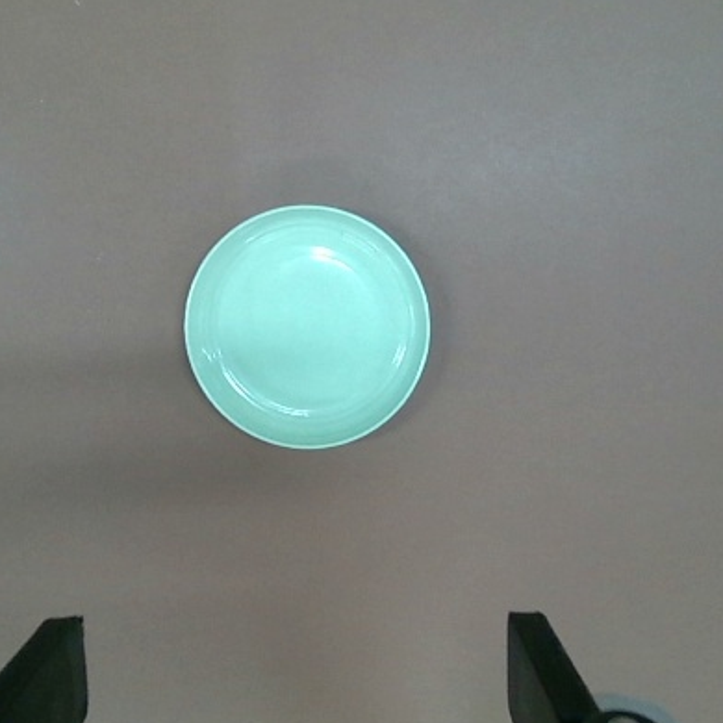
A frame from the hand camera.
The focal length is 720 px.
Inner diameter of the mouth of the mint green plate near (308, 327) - 185 mm
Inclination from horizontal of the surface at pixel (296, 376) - 3°
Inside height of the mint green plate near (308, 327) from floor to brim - 19 mm
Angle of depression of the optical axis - 81°
